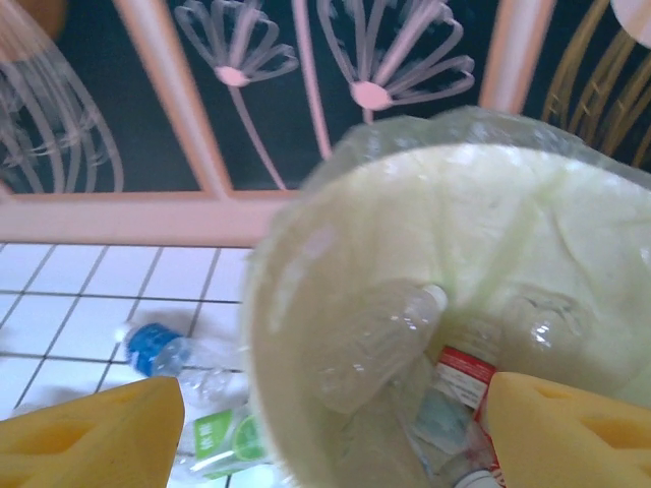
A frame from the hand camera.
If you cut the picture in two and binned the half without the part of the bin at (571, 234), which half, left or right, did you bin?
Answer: left
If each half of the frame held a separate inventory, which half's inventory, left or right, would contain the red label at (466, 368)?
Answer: right
